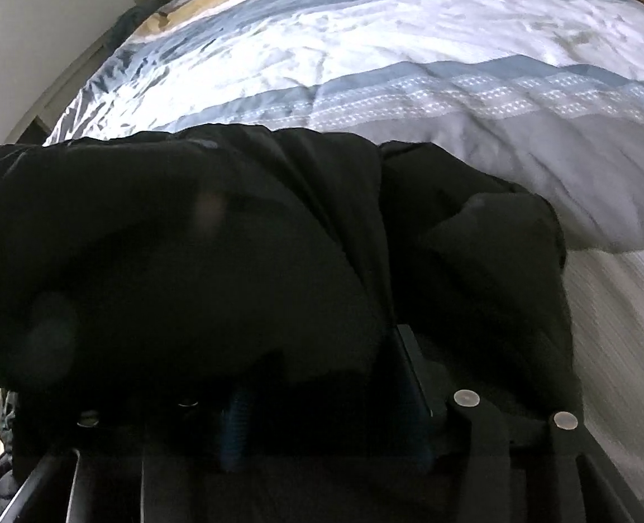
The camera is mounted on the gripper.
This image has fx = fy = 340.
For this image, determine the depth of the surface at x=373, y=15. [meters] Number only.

0.478

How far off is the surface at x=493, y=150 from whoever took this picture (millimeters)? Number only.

262

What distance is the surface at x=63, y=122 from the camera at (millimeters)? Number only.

762

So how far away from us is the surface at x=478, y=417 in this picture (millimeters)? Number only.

67

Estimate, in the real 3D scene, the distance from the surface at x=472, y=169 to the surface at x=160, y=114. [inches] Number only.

21.8

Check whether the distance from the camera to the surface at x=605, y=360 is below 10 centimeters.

no

